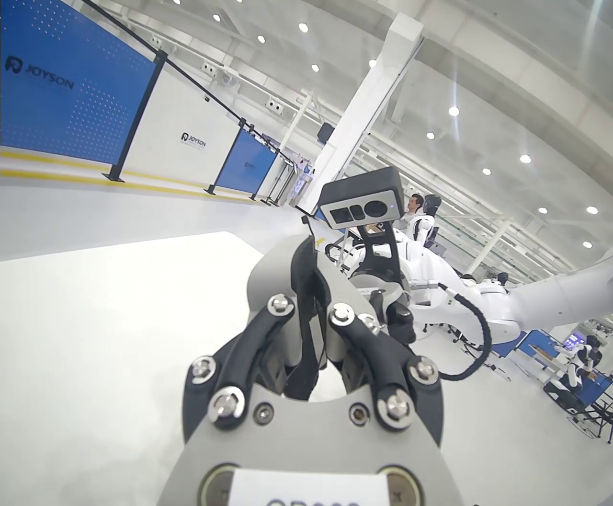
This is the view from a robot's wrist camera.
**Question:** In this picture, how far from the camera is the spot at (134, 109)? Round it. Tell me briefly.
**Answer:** The spot at (134, 109) lies at roughly 1.8 meters from the camera.

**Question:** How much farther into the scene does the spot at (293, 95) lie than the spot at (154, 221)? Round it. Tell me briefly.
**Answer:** The depth of the spot at (293, 95) exceeds that of the spot at (154, 221) by 3.1 meters.

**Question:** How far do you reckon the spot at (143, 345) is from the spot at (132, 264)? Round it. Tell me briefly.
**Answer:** The Euclidean distance from the spot at (143, 345) to the spot at (132, 264) measures 0.2 meters.

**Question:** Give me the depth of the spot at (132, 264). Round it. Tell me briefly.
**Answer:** The z-distance from the camera to the spot at (132, 264) is 0.4 meters.

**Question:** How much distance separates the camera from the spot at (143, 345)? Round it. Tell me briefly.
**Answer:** The distance between the lens and the spot at (143, 345) is 0.3 meters.

